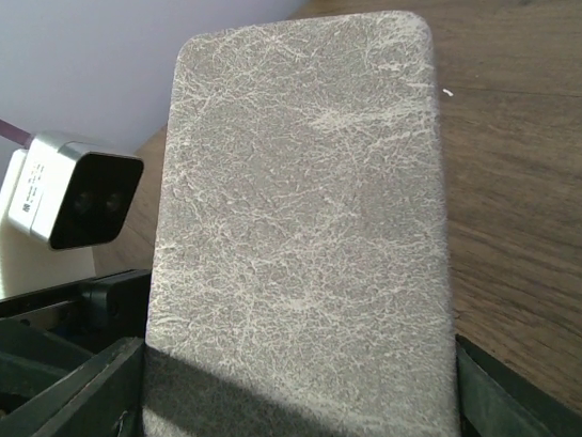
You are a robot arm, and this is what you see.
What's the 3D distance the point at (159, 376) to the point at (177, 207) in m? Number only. 0.037
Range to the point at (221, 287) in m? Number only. 0.090
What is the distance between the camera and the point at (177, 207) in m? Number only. 0.097
